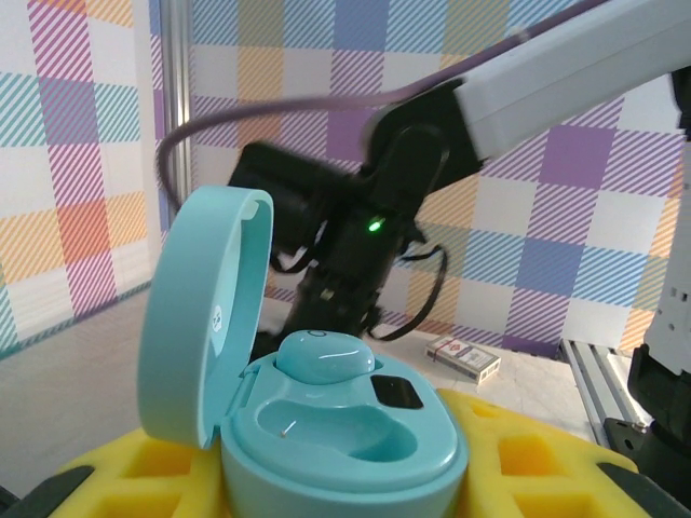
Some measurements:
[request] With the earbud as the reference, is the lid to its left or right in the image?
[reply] left
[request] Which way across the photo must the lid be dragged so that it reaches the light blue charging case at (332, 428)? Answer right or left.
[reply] right
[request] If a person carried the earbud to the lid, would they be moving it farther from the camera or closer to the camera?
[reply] closer
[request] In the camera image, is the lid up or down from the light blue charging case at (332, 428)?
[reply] up
